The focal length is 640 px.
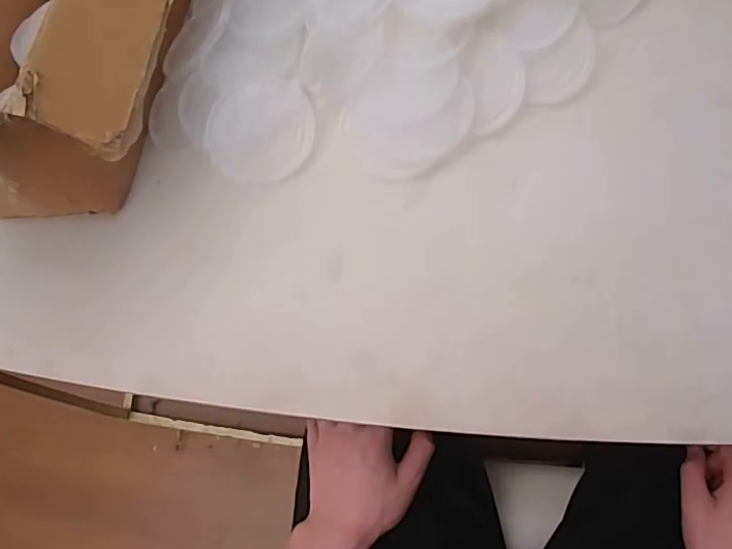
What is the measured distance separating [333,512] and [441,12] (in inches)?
16.55

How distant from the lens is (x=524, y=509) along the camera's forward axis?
0.61 m

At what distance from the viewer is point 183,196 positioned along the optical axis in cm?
50.5

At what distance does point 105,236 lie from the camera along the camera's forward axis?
0.51 meters

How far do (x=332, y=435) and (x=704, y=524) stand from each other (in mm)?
335

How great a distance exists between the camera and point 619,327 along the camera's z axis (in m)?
0.40

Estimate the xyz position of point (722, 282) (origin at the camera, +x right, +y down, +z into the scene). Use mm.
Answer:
(250, 5, 395)

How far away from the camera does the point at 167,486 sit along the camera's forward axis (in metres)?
1.19

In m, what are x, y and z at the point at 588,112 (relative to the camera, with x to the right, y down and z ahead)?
(0.168, -0.123, 0.450)

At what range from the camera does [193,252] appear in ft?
1.60

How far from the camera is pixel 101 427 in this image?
1197 mm

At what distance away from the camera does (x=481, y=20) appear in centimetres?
46.1

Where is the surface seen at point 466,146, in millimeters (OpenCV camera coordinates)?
(74, -95, 460)

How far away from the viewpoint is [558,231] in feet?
1.43

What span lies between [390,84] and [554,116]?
0.421ft
